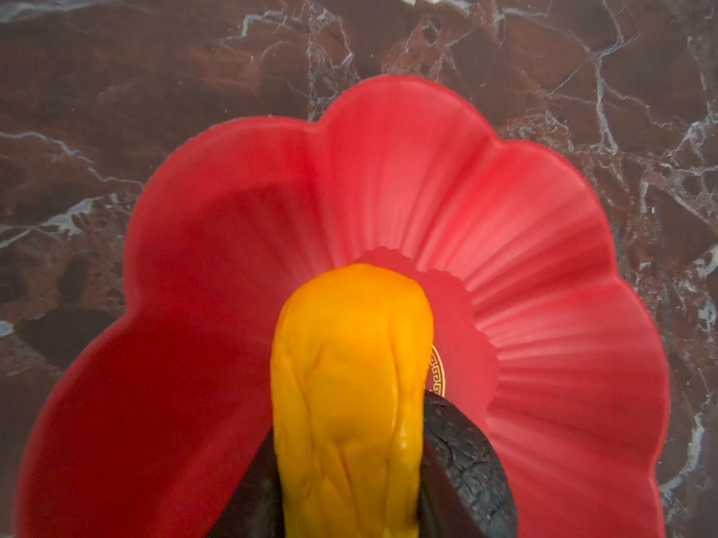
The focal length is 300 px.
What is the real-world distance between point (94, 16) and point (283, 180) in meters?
0.126

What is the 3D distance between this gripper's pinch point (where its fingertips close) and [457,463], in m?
0.050

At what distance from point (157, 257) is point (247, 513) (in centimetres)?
7.3

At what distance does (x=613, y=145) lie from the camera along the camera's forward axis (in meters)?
0.255

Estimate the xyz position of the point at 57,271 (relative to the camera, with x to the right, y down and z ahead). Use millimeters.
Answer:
(-126, 1, 121)

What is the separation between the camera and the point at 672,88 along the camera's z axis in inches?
11.67

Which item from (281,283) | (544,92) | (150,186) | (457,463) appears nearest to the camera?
(150,186)

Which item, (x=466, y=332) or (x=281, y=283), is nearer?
(x=281, y=283)

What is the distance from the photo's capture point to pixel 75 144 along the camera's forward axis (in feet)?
0.424

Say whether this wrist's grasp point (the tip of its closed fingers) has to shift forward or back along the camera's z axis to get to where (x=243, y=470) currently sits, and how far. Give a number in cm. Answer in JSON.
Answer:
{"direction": "forward", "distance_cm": 2.8}

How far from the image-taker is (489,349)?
183 millimetres

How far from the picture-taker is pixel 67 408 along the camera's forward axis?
0.080 metres

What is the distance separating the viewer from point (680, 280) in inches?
10.21

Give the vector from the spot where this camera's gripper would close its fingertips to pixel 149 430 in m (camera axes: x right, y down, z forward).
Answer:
(-0.064, -0.001, 0.002)

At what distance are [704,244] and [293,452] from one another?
0.386 m

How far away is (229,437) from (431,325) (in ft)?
0.321

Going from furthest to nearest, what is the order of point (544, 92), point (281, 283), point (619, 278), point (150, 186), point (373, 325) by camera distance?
point (544, 92)
point (619, 278)
point (281, 283)
point (150, 186)
point (373, 325)

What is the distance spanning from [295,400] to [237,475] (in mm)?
81

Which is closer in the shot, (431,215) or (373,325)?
(373,325)

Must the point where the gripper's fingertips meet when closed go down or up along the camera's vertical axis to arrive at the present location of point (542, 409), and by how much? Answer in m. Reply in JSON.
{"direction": "down", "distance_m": 0.023}

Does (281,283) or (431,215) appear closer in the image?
(281,283)

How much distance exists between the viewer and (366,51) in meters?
0.187

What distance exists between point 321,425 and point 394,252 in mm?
117

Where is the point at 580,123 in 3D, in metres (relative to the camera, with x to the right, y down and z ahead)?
(0.175, -0.108, 0.246)

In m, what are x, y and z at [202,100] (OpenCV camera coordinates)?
(-0.080, -0.080, 0.150)

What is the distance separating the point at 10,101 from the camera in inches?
4.86

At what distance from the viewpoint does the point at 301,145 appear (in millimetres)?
116
